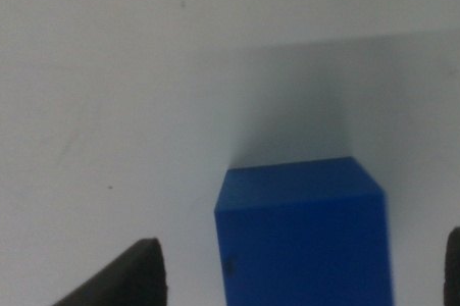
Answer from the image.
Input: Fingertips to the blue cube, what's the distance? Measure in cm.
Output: 1.1
